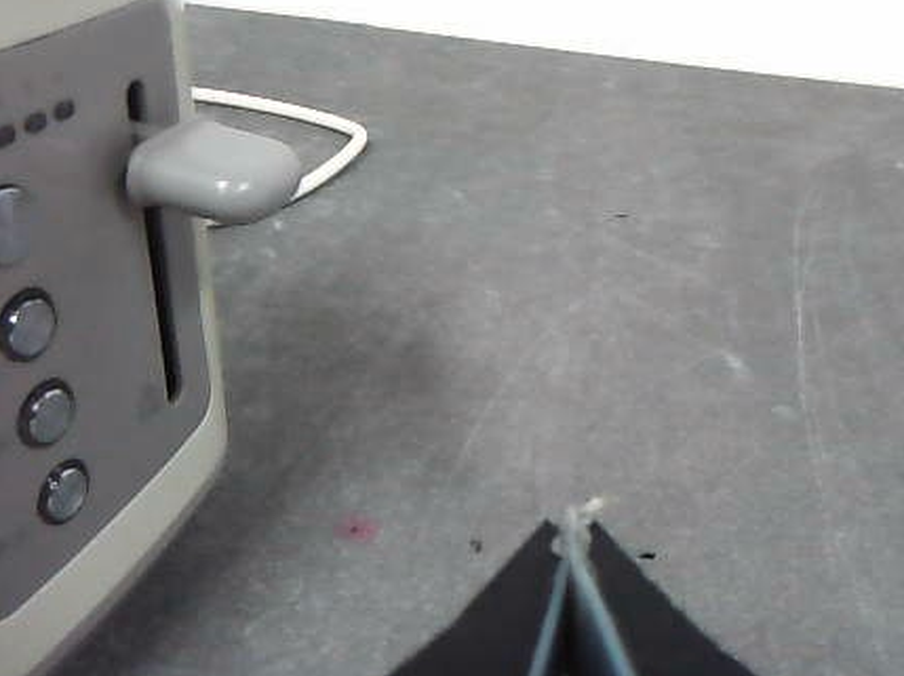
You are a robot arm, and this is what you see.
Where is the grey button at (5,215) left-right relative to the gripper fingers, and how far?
10.2 cm left
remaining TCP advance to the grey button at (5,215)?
5.0 cm
